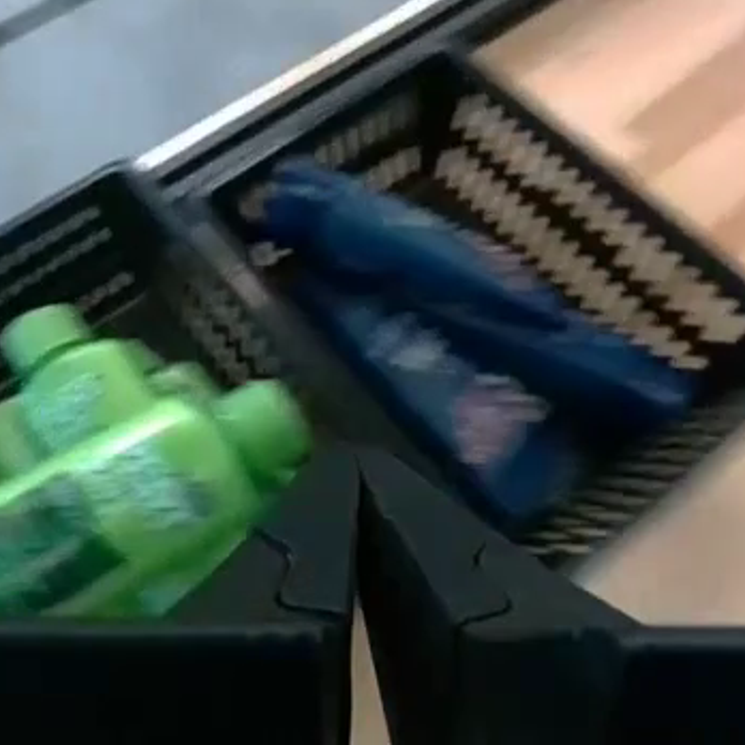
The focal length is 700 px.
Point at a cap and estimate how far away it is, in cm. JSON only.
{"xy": [50, 328], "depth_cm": 20.5}
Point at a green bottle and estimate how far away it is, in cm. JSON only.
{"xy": [63, 540], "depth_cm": 15.6}
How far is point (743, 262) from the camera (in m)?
0.26
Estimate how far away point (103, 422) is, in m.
0.19
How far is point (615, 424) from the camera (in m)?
0.21
